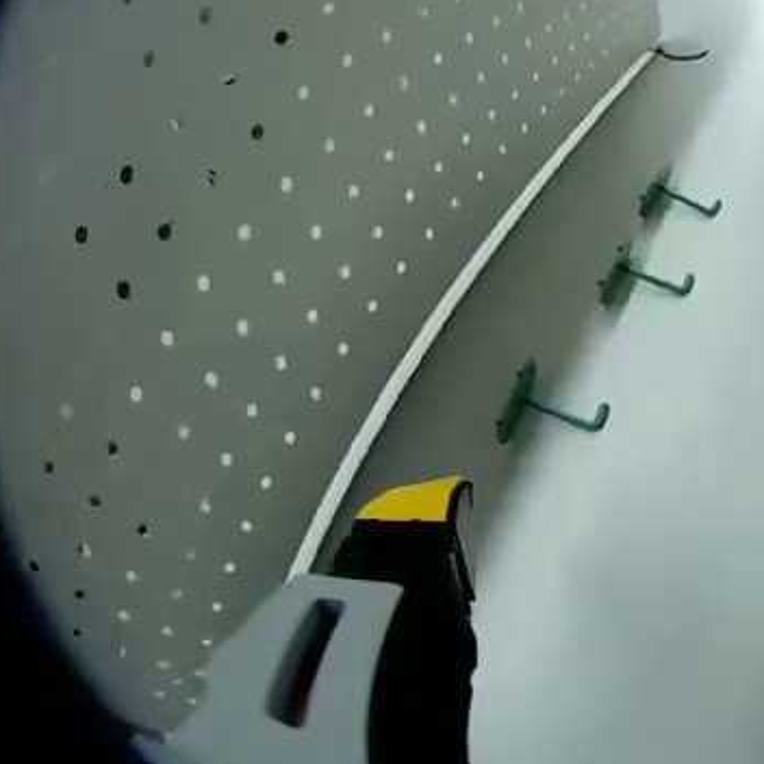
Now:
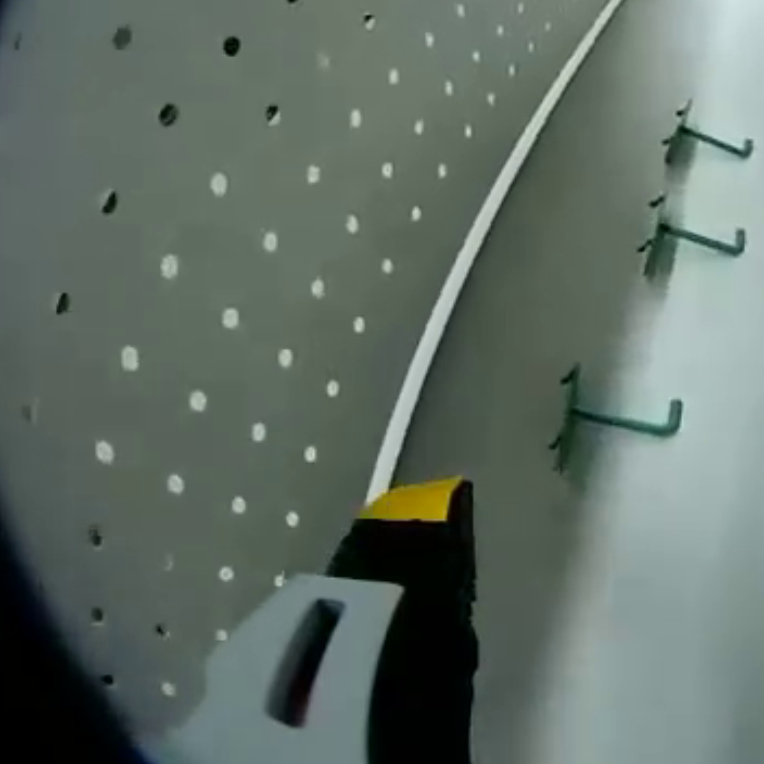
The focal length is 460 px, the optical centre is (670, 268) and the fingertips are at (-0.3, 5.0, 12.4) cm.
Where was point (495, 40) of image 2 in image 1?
[510, 102]
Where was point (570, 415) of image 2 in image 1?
[520, 402]
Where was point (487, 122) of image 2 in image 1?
[495, 171]
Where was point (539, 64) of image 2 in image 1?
[550, 125]
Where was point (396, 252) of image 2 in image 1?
[381, 296]
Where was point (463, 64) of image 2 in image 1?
[478, 120]
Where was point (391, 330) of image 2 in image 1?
[370, 358]
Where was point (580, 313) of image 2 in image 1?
[545, 330]
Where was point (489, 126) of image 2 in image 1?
[497, 175]
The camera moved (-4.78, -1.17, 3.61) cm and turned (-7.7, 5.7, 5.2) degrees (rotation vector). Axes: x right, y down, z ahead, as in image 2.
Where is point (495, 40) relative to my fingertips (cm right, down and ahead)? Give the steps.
In image 1: (510, 102)
Lens distortion: large, but it has little effect on this depth
Corrected for the turn = (510, 102) rotated by (7.7, -5.7, -5.2) degrees = (426, 38)
Disparity in x = 426 − 495 = -69 px
Pixels from centre = 426 − 670 = -244 px
Depth = (focal length × move right − pixels from centre × move ahead) / disparity = (460 × (-4.78) − (-244) × 3.61) / (-69) = (-2198.8 − (-880.84)) / (-69) = -1317.96 / (-69) = 19.1 cm
Right of the camera ≈ -8.4 cm
Down from the camera ≈ -11.0 cm
Offset = (right, down, depth) − fingertips = (-8.4, -11.0, 19.1) − (-0.3, 5.0, 12.4) = (-8.1, -16.0, 6.7) cm
Would the fingertips close on that exact spot? no
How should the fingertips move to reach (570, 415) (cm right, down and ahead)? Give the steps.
In image 1: (520, 402)
Lens distortion: small
Corrected for the turn = (520, 402) rotated by (7.7, -5.7, -5.2) degrees = (484, 356)
Disparity in x = 484 − 570 = -86 px
Pixels from centre = 484 − 670 = -186 px
Depth = (focal length × move right − pixels from centre × move ahead) / disparity = (460 × (-4.78) − (-186) × 3.61) / (-86) = (-2198.8 − (-671.46)) / (-86) = -1527.34 / (-86) = 17.8 cm
Right of the camera ≈ -4.1 cm
Down from the camera ≈ 6.0 cm
Offset = (right, down, depth) − fingertips = (-4.1, 6.0, 17.8) − (-0.3, 5.0, 12.4) = (-3.8, 1.0, 5.4) cm
Would the fingertips close on that exact spot? no
